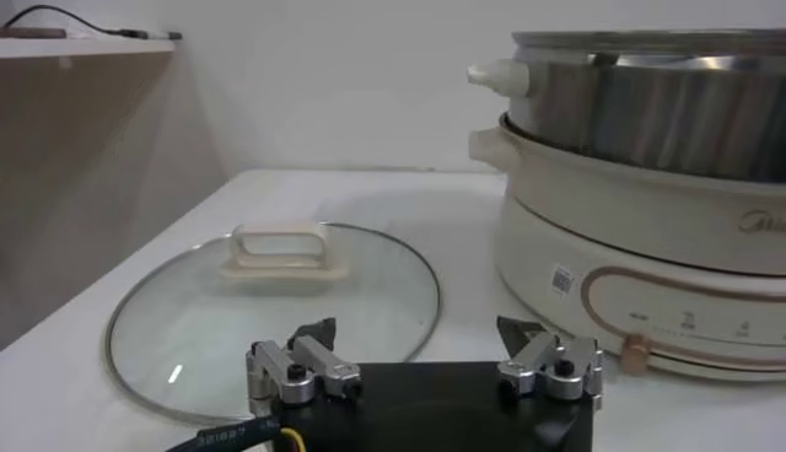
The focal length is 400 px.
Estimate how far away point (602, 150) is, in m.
0.247
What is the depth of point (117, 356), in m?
0.302
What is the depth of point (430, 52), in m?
0.624
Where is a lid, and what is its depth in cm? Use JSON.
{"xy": [173, 334], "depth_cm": 32.5}
